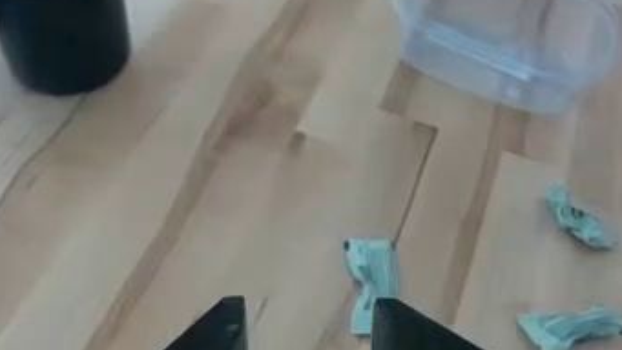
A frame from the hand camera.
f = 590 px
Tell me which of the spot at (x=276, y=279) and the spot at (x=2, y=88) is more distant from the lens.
the spot at (x=2, y=88)

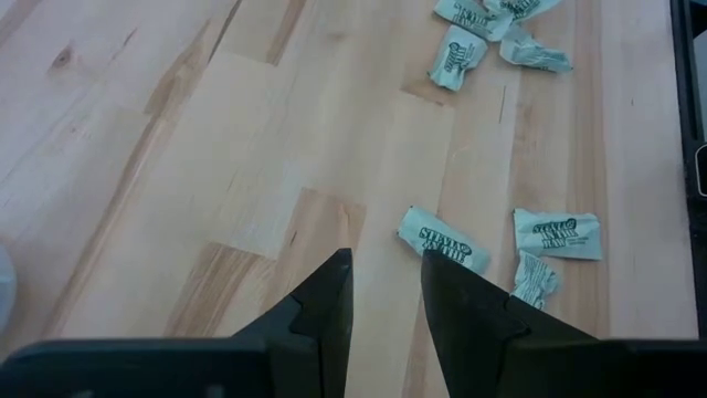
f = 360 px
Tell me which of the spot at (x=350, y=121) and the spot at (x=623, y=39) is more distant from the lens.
the spot at (x=623, y=39)

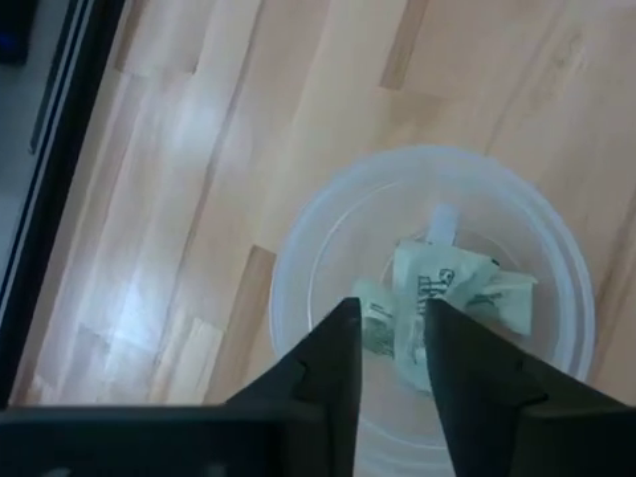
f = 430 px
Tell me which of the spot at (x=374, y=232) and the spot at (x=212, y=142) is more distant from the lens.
the spot at (x=212, y=142)

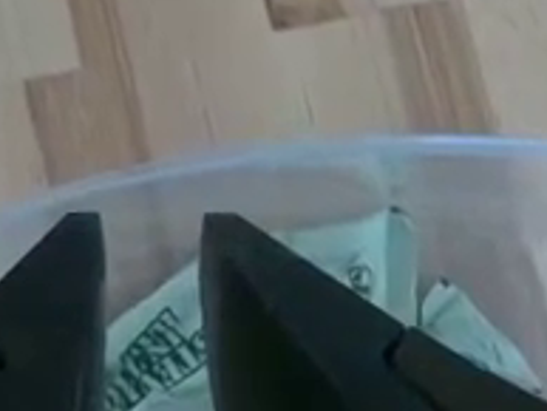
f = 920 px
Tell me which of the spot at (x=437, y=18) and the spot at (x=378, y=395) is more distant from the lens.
the spot at (x=437, y=18)

